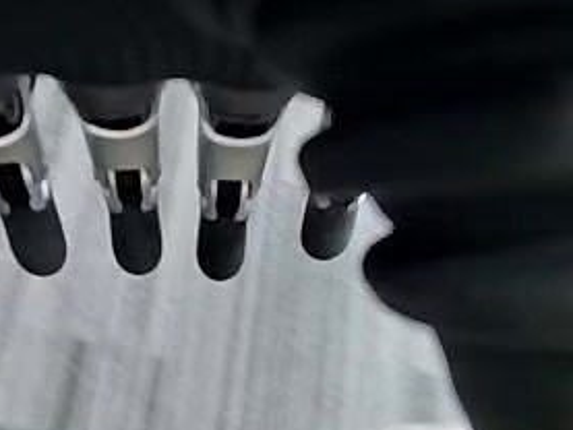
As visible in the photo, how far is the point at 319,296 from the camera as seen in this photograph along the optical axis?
2.396 feet

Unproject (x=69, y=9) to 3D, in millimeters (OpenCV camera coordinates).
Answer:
(-25, -23, 74)

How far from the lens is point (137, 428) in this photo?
587 millimetres

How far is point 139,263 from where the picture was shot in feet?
0.592

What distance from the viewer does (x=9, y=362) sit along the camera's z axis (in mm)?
567

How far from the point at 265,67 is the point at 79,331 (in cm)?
58.2

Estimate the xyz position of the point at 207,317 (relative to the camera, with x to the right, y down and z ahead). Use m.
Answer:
(-0.085, 0.111, 0.670)

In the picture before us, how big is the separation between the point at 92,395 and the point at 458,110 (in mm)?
592

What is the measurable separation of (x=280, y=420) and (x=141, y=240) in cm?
51.9

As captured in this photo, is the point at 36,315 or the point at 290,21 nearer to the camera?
the point at 290,21

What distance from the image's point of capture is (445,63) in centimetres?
6.1

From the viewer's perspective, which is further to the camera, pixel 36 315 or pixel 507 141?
pixel 36 315

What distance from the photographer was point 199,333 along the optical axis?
658mm

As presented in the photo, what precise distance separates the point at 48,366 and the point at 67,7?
1.880 feet

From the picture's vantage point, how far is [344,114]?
69 millimetres

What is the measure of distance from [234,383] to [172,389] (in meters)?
0.069

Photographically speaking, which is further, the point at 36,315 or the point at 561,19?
the point at 36,315

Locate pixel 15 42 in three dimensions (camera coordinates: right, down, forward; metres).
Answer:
(-0.034, -0.021, 0.079)

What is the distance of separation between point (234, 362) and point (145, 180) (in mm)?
523

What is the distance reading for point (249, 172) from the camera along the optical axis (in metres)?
0.152

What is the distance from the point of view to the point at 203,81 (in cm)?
8.4
